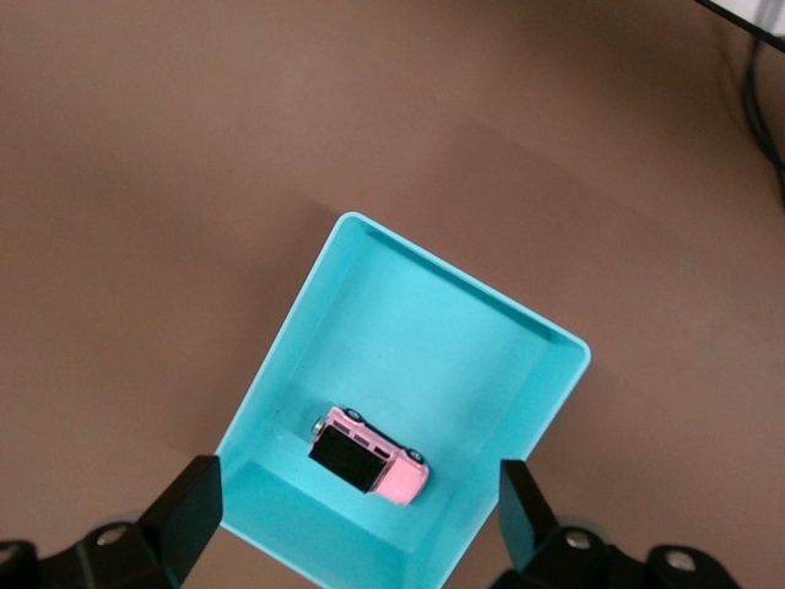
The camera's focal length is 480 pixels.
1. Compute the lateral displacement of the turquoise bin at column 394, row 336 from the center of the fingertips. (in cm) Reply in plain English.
The off-center distance of the turquoise bin at column 394, row 336 from the gripper centerline is 1.3 centimetres right.
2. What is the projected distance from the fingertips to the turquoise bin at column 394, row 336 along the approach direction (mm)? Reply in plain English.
To be level with the turquoise bin at column 394, row 336, the gripper must still advance 347 millimetres.
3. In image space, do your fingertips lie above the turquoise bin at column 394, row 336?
No.
